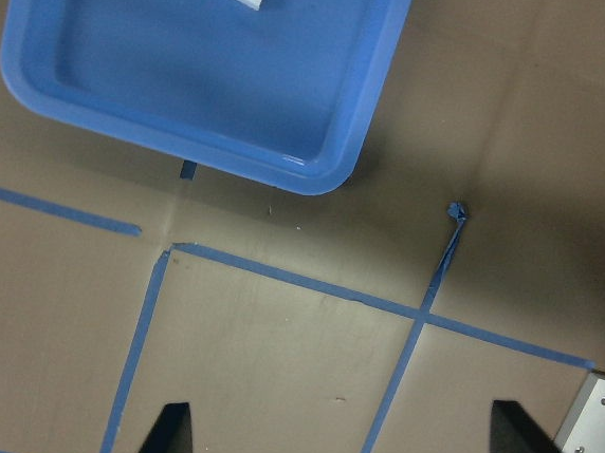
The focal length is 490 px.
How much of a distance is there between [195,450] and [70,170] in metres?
0.287

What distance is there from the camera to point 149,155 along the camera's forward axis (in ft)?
1.321

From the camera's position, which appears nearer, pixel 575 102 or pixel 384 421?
pixel 575 102

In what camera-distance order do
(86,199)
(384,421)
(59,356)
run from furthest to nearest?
1. (384,421)
2. (59,356)
3. (86,199)

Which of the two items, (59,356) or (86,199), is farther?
(59,356)

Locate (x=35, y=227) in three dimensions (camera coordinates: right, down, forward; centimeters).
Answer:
(-22.2, 0.1, 40.9)

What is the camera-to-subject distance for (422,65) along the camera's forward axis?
402 mm

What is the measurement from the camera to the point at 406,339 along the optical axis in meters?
0.465

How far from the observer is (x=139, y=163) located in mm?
404

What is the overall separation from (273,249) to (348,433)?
20.7 cm

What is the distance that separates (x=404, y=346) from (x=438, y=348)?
0.034 metres

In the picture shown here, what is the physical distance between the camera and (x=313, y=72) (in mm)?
396

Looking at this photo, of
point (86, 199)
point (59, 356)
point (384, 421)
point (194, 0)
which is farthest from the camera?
point (384, 421)

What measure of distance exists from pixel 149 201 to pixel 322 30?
19.8 centimetres

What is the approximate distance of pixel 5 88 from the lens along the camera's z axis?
38.1cm

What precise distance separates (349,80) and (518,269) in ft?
0.776

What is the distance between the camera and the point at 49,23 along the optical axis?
348 mm

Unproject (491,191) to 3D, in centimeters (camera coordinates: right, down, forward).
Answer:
(16.9, -3.1, 43.6)

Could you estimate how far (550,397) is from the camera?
494mm

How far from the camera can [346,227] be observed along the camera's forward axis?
0.432 m

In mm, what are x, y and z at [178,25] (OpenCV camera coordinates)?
(-96, -155, 378)

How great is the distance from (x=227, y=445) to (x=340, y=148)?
12.06 inches
